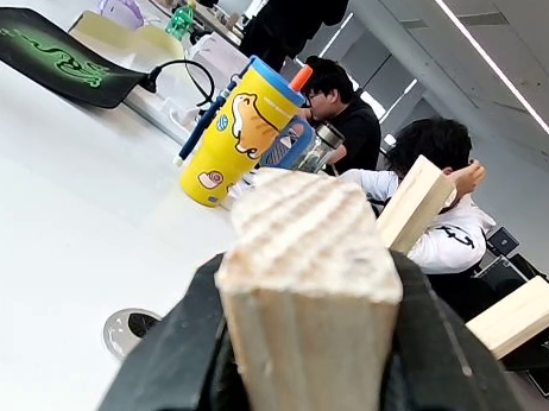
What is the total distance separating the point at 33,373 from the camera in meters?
0.220

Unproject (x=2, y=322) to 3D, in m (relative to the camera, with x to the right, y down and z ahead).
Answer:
(-0.166, 0.073, 0.233)

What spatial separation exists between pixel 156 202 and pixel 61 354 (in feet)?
0.788

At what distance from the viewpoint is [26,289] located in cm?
26.1

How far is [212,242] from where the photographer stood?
463 mm

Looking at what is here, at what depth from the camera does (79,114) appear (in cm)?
51.2

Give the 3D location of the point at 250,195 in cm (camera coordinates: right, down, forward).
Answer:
(-0.5, -0.2, 8.0)

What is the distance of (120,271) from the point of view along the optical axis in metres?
0.328

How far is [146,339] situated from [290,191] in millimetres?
41

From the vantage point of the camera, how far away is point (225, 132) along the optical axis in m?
0.491

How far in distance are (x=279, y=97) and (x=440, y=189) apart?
289mm

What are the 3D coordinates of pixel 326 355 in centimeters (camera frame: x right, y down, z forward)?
(0.9, 2.6, 6.0)

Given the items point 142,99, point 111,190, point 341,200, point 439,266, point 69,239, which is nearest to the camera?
point 341,200

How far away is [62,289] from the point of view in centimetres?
27.8

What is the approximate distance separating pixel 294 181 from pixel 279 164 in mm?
488

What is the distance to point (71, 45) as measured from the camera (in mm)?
691

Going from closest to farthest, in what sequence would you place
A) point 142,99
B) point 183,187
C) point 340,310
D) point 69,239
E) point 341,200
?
point 340,310
point 341,200
point 69,239
point 183,187
point 142,99

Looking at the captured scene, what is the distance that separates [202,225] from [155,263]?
0.127m

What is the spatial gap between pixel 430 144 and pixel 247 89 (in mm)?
725

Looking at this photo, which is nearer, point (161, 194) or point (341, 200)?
point (341, 200)

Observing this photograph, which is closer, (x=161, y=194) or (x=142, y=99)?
(x=161, y=194)

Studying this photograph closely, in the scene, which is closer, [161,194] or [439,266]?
[161,194]

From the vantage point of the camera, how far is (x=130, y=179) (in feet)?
1.515
